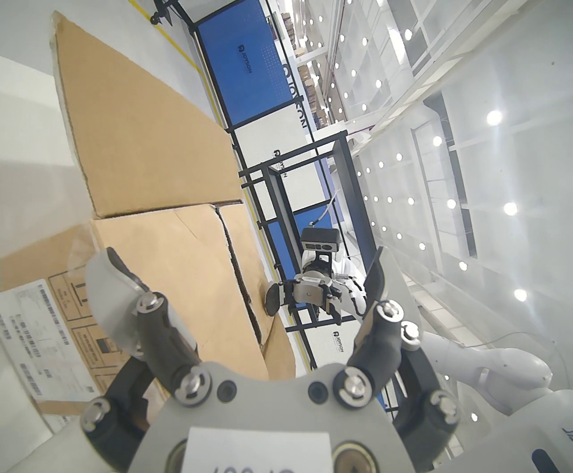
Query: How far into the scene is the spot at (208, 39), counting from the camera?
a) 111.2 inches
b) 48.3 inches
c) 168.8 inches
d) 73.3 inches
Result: a)
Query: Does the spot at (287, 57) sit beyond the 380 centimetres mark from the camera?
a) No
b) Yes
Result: a)
